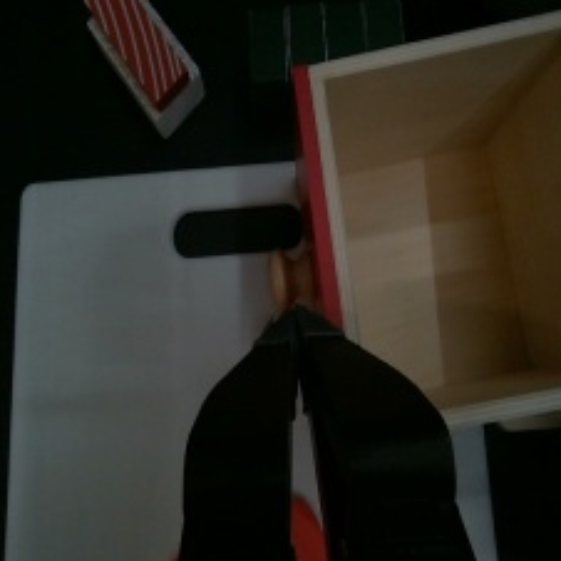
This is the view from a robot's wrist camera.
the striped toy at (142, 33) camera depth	24 centimeters
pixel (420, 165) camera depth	24 centimeters
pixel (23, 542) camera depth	22 centimeters
